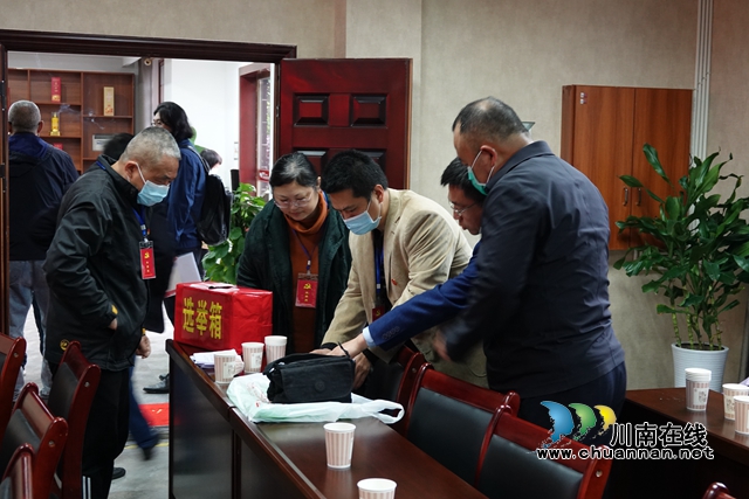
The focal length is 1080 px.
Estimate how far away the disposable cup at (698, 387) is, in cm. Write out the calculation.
Edges: (698, 367), (698, 411)
Physical size ~ 12.9 cm
Size in pixels = 411 - 367 = 44 px
Distance from the camera = focal length * physical size / size in pixels = 1080 * 12.9 / 44 = 316.6 cm
